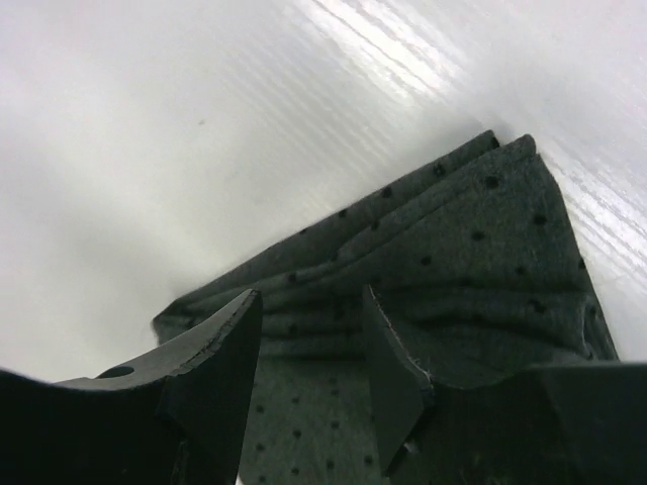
I'd like the distance from the camera to the point at (564,294). Use mm. Digits only. -> 147
From the camera, how far is the point at (292,390)? Use mm. Digits only. -> 198
Looking at this photo, would you say the dark skirt seen at (465,233) is nearer to the camera than the point at (263,157)? -> Yes.
depth from camera for the point at (103,262)
Use mm. Digits only. -> 229
Not the pixel distance, the real one: how far is the dark skirt seen at (465,233) from the point at (263,157)? Use mm. Digits only. -> 92
Identify whichever of the point at (557,279) and the point at (95,243) lies farther from the camera. -> point at (95,243)
Please report the distance between the lens and the point at (371,132). Use mm. Digits only. -> 160
How far from the point at (371,132) is the point at (95,243)? Use mm. Digits only. -> 169
